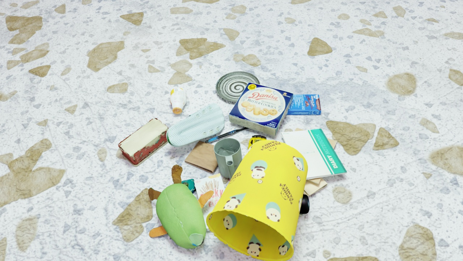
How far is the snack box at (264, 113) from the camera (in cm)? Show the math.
Edges: (237, 100), (284, 117)
True span ≈ 18.2 cm
Span in the image = √((284 − 237)² + (117 − 100)²) = 50 px
Focal length ≈ 330 px
Depth = focal length × true span / span in the image = 330 × 18.2 / 50 = 120.1 cm
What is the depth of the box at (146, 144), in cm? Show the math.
Edges: (124, 157), (166, 125)
True span ≈ 17.9 cm
Span in the image = √((166 − 124)² + (157 − 125)²) = 53 px
Depth = focal length × true span / span in the image = 330 × 17.9 / 53 = 111.5 cm
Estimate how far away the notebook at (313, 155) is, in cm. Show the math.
Edges: (282, 133), (346, 172)
True span ≈ 24.4 cm
Span in the image = √((346 − 282)² + (172 − 133)²) = 75 px
Depth = focal length × true span / span in the image = 330 × 24.4 / 75 = 107.4 cm
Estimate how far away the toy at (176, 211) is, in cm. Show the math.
Edges: (179, 165), (180, 246)
True span ≈ 23.3 cm
Span in the image = √((180 − 179)² + (246 − 165)²) = 81 px
Depth = focal length × true span / span in the image = 330 × 23.3 / 81 = 94.9 cm
